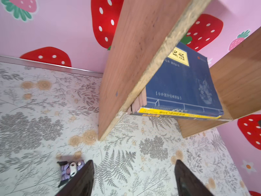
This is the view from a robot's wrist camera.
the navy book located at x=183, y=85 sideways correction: 8.3 centimeters to the right
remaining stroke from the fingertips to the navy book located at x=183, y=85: 11.5 centimeters
